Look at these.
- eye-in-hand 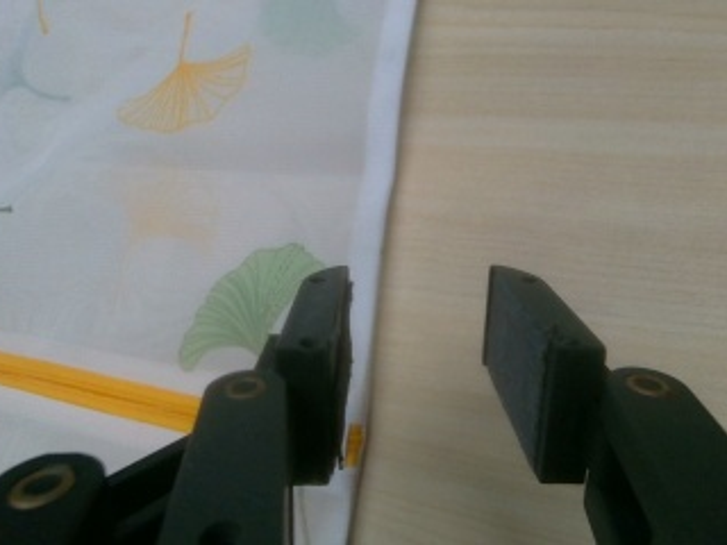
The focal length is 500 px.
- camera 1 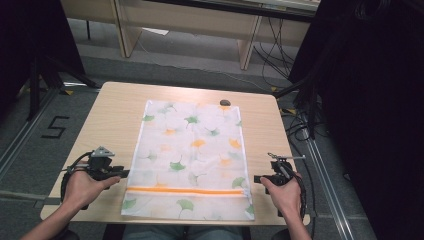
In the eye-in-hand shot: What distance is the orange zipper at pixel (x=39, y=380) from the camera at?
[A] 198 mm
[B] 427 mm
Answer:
[A]
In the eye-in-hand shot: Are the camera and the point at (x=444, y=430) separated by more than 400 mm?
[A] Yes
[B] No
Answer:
[B]
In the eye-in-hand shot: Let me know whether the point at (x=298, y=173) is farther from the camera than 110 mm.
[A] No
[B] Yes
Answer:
[B]
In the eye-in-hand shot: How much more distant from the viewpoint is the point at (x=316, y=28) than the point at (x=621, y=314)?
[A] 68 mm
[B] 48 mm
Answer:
[B]
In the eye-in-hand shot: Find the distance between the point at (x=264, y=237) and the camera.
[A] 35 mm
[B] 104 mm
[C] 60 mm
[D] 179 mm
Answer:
[D]
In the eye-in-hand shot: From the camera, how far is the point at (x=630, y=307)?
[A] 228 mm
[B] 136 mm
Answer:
[B]
